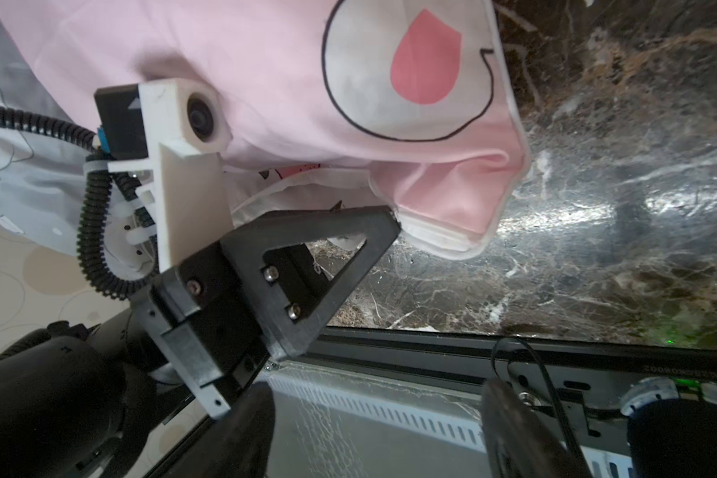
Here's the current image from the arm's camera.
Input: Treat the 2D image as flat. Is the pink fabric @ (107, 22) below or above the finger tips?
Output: Above.
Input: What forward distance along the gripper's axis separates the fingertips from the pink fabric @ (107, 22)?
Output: 111 mm.
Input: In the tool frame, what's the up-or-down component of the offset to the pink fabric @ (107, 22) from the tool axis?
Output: 106 mm up.
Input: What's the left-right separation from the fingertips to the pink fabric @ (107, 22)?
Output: 135 mm left.
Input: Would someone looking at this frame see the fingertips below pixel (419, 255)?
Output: Yes.
